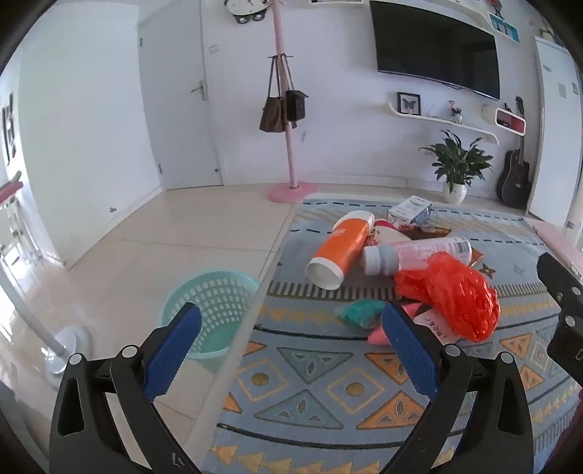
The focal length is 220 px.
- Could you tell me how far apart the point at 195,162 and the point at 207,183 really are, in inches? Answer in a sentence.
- The 3D distance between the point at 195,162 and the point at 207,183 comes to 9.5 in.
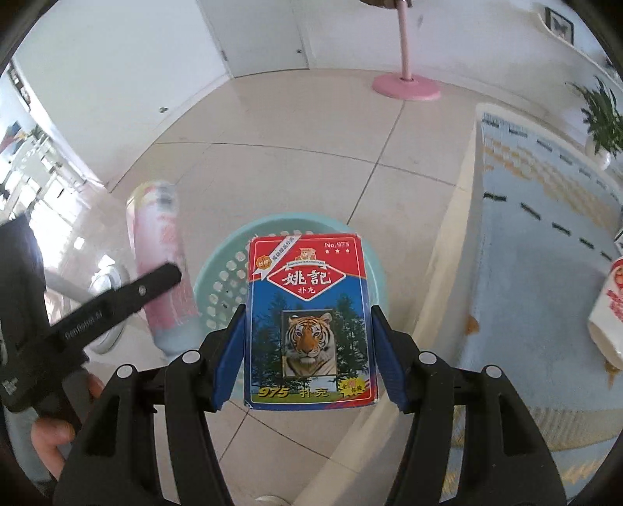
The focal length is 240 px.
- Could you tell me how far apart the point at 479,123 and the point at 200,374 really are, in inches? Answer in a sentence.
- The 3D distance between the point at 479,123 and the point at 200,374 comes to 12.4 in.
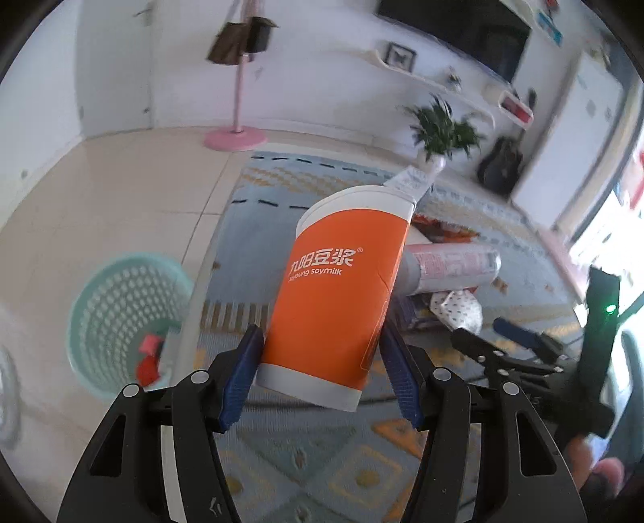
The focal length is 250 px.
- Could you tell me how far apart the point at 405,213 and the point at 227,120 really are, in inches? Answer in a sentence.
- The 3D distance between the point at 405,213 and the point at 227,120 comes to 65.7 in.
